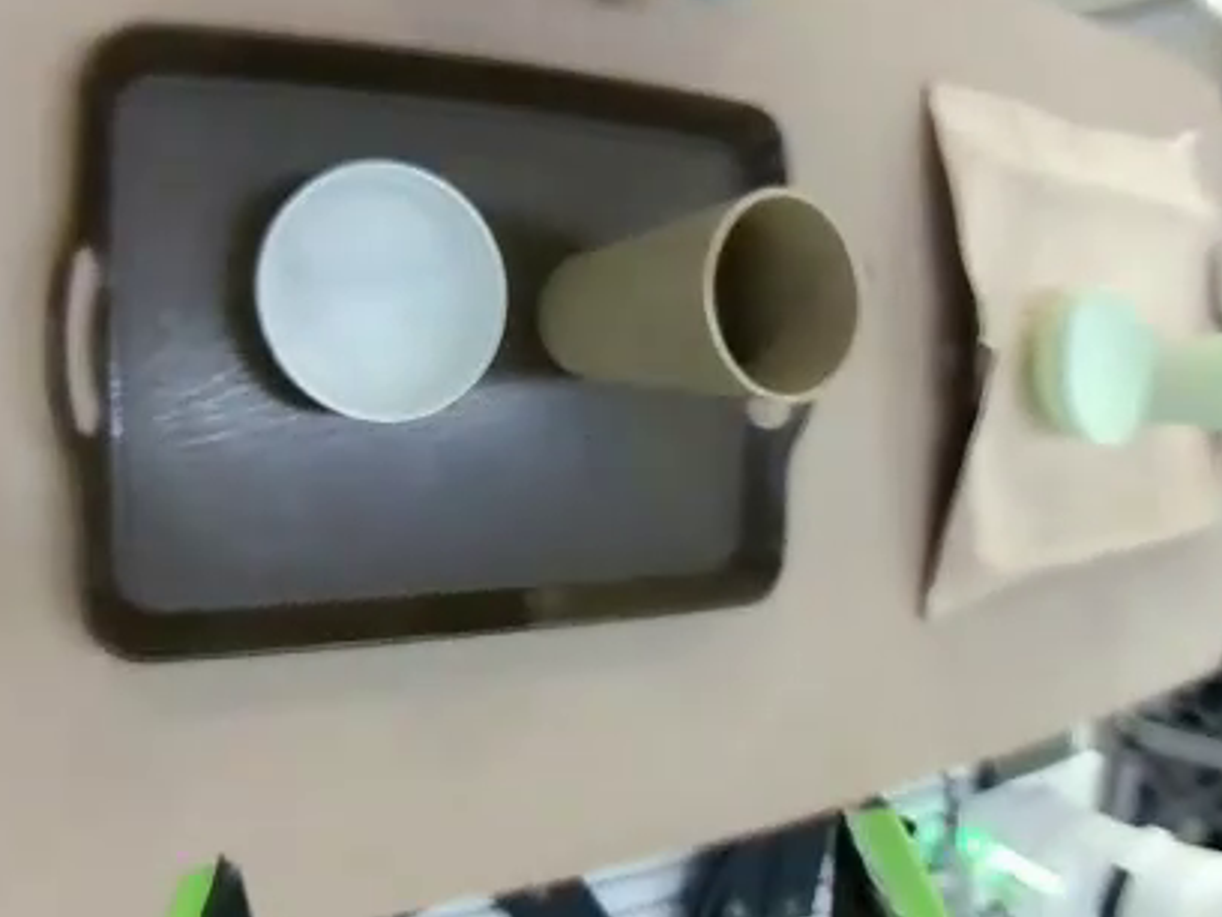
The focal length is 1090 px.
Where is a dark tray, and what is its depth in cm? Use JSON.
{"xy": [160, 477], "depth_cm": 49.7}
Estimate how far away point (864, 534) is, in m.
0.769
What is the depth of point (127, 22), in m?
0.470
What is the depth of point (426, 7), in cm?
55.4
